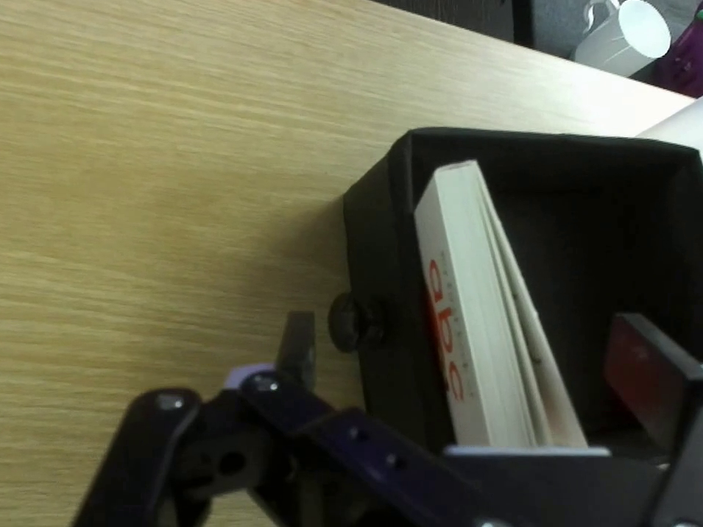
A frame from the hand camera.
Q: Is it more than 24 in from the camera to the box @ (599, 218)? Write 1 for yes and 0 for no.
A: 0
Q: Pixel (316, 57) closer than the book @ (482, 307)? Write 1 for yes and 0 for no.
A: 0
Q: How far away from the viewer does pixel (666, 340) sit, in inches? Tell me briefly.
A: Seen from the camera, pixel (666, 340) lies at a depth of 5.3 in.
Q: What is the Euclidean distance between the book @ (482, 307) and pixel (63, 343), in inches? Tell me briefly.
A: As the crow flies, the book @ (482, 307) to pixel (63, 343) is 6.0 in.
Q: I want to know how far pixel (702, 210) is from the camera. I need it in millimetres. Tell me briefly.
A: The z-distance from the camera to pixel (702, 210) is 256 mm.
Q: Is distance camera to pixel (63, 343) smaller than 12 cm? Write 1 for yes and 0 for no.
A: 0
